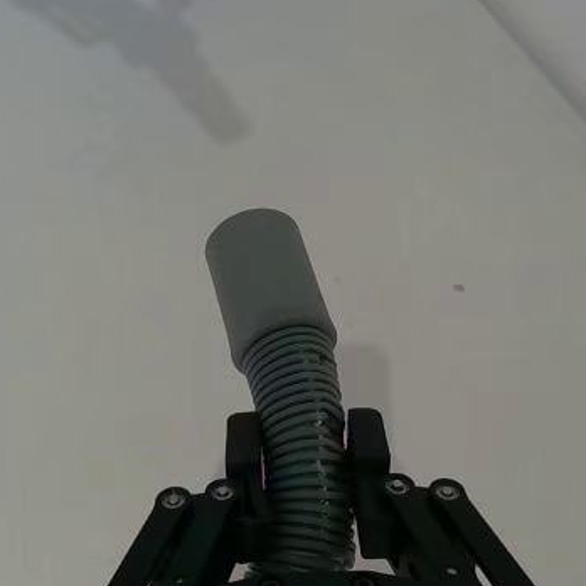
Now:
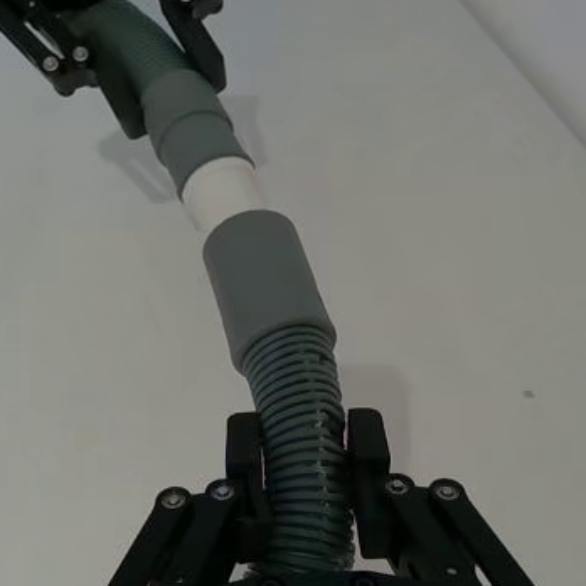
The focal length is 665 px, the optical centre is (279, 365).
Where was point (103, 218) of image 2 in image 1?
[6, 103]
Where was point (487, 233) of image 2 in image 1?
[423, 121]
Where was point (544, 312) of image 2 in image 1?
[483, 199]
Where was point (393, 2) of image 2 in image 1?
out of view
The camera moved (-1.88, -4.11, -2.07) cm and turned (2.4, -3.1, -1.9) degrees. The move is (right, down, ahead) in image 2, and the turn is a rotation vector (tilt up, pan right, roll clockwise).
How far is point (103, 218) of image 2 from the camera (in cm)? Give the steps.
Same point in image 1: (6, 103)
Lens distortion: small
Without the rotation = (6, 103) rotated by (-2.4, 3.1, 1.9) degrees = (59, 132)
Parallax in y = 132 - 218 = -86 px
Pixels from centre = 132 - 365 = -233 px
Depth = (focal length * move down - pixels from centre * move ahead) / parallax = (665 * (-4.11) - (-233) * (-2.07)) / (-86) = (-2733.15 - 482.31) / (-86) = -3215.46 / (-86) = 37.4 cm
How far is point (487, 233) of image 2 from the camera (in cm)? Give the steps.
Same point in image 1: (423, 121)
Lens distortion: small
Without the rotation = (423, 121) rotated by (-2.4, 3.1, 1.9) degrees = (466, 155)
Parallax in y = 155 - 233 = -78 px
Pixels from centre = 155 - 365 = -210 px
Depth = (focal length * move down - pixels from centre * move ahead) / parallax = (665 * (-4.11) - (-210) * (-2.07)) / (-78) = (-2733.15 - 434.7) / (-78) = -3167.85 / (-78) = 40.6 cm
